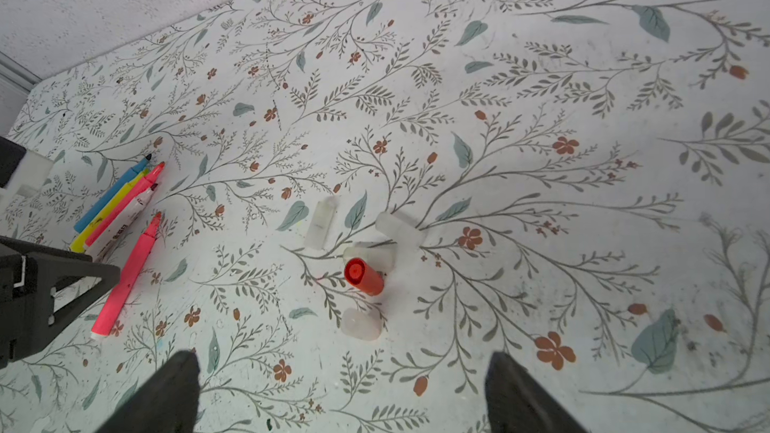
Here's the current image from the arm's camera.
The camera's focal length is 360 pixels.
The off-center distance of the pen caps at column 363, row 274 from the gripper centerline is 1.6 centimeters to the right.
